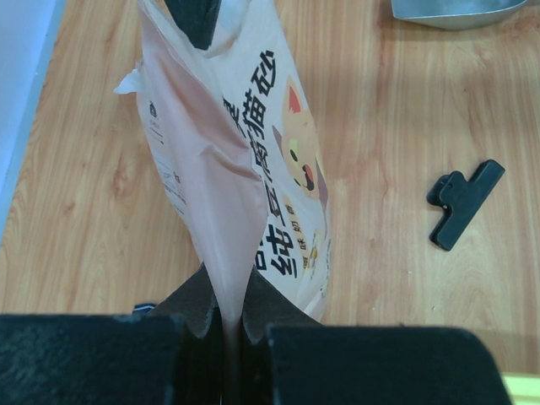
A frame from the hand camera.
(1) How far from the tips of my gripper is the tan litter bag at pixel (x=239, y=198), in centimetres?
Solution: 4.1
